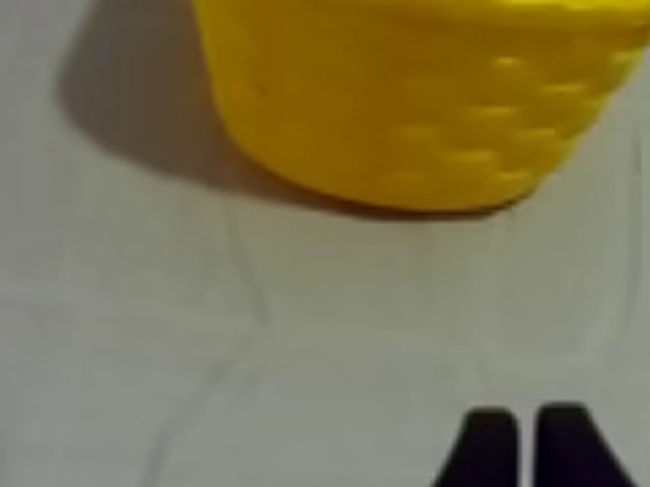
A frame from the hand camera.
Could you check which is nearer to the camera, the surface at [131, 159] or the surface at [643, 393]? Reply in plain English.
The surface at [643, 393] is closer.
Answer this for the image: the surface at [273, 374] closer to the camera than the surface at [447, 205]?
Yes
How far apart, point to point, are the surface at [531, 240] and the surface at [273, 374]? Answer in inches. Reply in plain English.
Just about 5.1 inches.
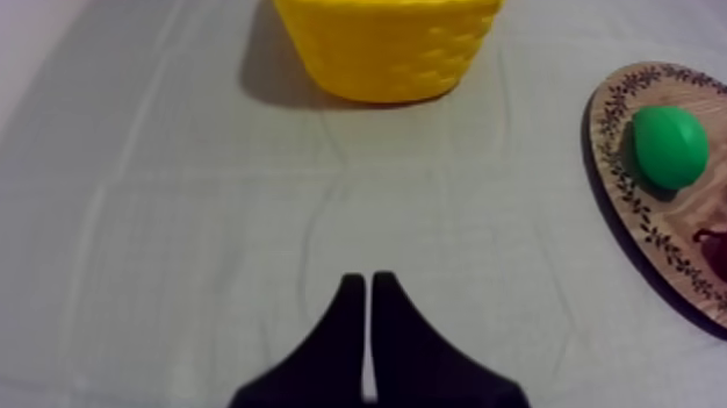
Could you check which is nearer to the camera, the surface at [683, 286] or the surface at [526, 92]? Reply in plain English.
The surface at [683, 286] is closer.
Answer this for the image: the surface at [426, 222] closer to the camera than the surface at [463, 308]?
No
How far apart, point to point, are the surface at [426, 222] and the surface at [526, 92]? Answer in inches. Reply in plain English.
Just about 7.2 inches.
